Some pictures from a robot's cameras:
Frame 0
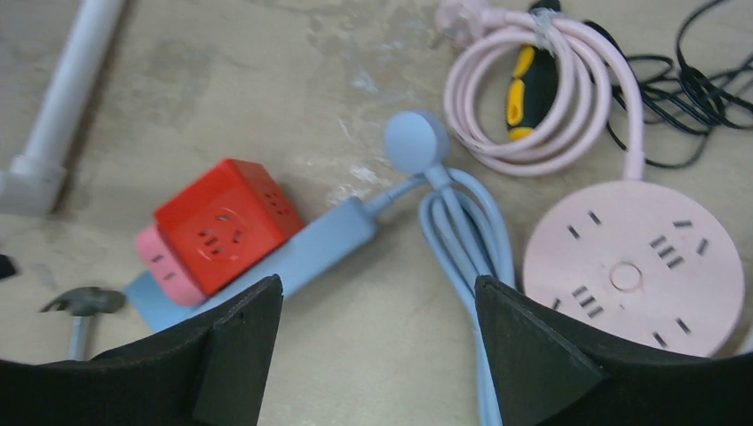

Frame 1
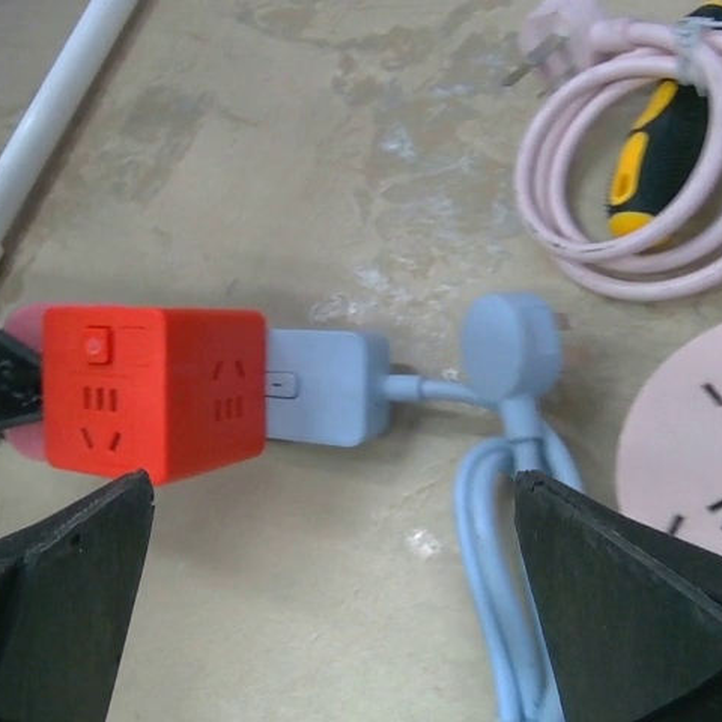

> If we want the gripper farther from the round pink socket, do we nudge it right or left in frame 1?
right
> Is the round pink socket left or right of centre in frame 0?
right
